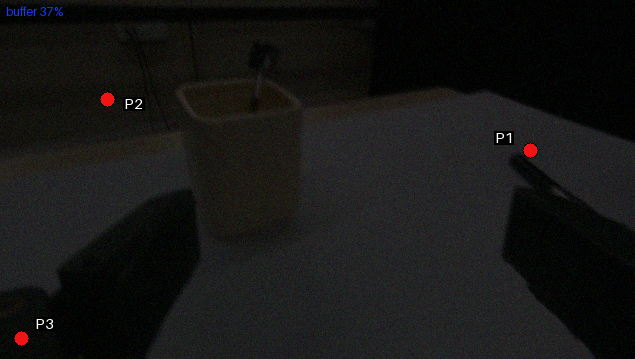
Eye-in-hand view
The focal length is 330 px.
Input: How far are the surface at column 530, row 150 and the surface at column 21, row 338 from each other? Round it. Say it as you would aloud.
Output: Fifty-three centimetres
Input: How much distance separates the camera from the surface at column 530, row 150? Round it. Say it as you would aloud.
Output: Forty-five centimetres
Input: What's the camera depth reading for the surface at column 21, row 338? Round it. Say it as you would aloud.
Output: Five centimetres
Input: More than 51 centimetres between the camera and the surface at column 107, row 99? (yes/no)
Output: Yes
